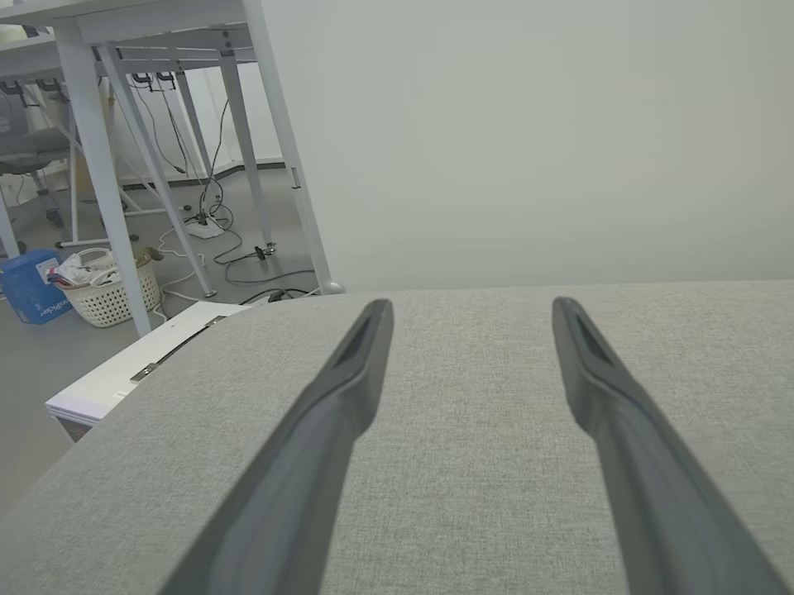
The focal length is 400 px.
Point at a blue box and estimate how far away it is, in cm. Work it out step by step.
Location: (39, 302)
Edge pixels: (21, 254), (47, 320)
Size in the image = √((47 - 21)² + (320 - 254)²) = 71 px
Physical size ≈ 22.7 cm
Distance = focal length · physical size / size in the image = 400 · 22.7 / 71 = 127.9 cm
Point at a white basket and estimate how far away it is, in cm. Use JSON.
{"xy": [98, 300], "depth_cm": 116.0}
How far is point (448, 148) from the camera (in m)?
0.599
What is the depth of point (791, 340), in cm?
31.4
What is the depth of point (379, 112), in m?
0.590
